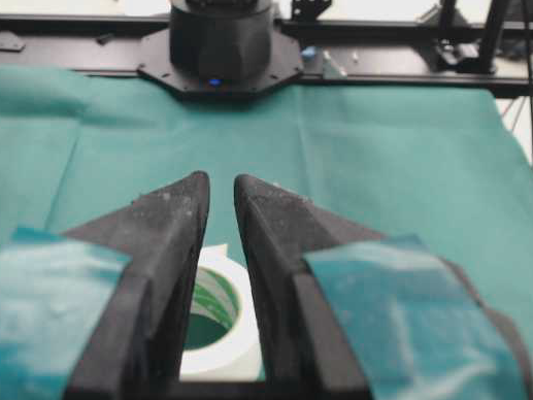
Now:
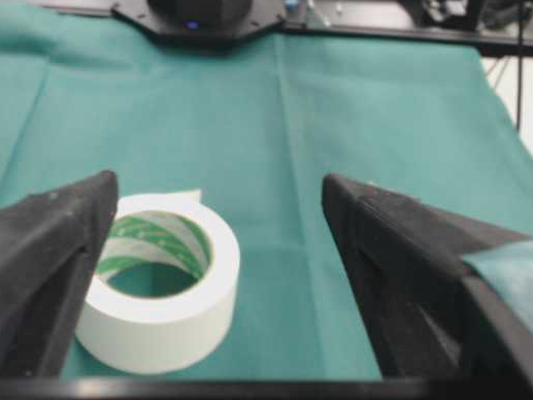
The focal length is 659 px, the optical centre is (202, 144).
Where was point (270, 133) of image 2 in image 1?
[292, 183]
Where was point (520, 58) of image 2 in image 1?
[531, 98]
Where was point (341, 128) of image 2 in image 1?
[361, 175]
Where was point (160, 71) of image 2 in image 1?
[185, 127]
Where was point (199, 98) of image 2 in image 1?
[223, 152]
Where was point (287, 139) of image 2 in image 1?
[308, 189]
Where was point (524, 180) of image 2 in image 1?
out of view
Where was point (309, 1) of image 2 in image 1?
[325, 53]
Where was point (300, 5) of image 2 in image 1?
[317, 55]
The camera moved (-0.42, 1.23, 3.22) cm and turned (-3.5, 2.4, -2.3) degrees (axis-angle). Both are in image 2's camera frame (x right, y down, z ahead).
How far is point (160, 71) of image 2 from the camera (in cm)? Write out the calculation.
In image 1: (185, 127)
Lens distortion: small
Corrected for the turn = (185, 127) rotated by (3.5, -2.4, 2.3) degrees = (159, 85)
Disparity in y = 85 − 71 = 14 px
Pixels from centre = 85 − 144 = -59 px
Depth = (focal length × move down − pixels from centre × move ahead) ÷ disparity = (659 × 1.23 − (-59) × 3.22) ÷ 14 = (810.57 − (-189.98)) ÷ 14 = 1000.55 ÷ 14 = 71.5 cm
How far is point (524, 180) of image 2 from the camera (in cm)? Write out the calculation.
In image 1: out of view, so can't triangulate
Depth by eye ≈ 60.4 cm
